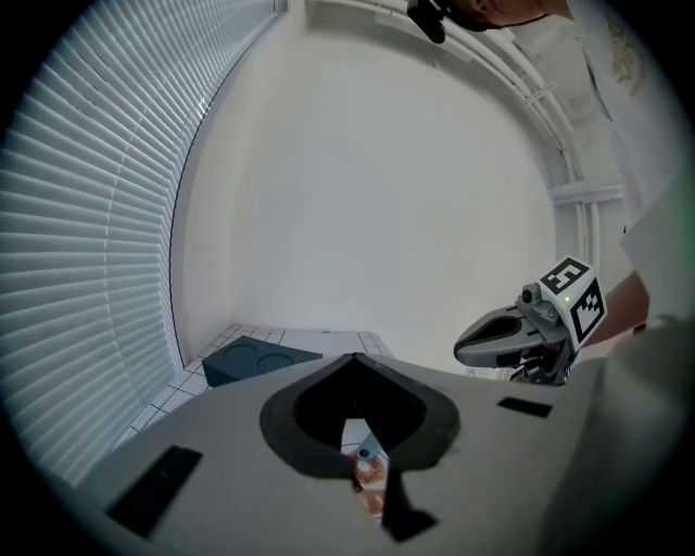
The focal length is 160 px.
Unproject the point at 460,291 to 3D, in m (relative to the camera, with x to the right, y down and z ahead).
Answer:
(0.604, 0.086, 0.785)

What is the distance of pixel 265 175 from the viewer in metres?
0.562

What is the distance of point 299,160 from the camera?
1.905 feet

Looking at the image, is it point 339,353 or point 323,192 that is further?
point 323,192

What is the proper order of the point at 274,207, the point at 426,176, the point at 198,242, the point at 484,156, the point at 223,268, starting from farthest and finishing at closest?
the point at 484,156, the point at 426,176, the point at 274,207, the point at 223,268, the point at 198,242

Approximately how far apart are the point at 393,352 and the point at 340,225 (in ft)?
2.076

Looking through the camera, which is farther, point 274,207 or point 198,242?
point 274,207

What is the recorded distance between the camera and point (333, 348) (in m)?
0.538

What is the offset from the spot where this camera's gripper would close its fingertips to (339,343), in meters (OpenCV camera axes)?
(-0.043, 0.195, 0.461)

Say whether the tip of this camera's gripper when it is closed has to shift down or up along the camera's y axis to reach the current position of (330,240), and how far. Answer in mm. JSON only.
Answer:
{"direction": "up", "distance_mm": 193}

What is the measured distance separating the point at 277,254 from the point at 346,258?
0.275 m

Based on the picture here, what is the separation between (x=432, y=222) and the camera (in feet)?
2.350

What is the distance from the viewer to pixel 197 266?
376 millimetres

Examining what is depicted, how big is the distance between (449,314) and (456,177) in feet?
2.460

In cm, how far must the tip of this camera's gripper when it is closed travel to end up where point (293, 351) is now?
33.2

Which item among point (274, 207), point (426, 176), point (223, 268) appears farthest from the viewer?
point (426, 176)

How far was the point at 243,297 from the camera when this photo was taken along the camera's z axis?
1.947 feet

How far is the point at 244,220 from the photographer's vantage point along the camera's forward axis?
568 millimetres

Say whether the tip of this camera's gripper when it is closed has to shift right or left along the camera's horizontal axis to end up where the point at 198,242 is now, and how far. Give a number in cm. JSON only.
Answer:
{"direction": "left", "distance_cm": 44.6}

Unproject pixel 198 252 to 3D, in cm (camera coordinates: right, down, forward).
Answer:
(-43.8, -6.8, 37.6)

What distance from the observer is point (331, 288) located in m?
0.656

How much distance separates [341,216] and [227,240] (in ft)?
1.494

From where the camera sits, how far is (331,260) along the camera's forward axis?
2.118ft

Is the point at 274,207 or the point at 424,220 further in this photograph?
the point at 424,220

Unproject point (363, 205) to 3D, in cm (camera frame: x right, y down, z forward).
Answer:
(5.9, -29.1, 64.8)

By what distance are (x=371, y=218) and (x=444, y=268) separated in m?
0.442

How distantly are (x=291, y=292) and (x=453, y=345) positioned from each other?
917mm
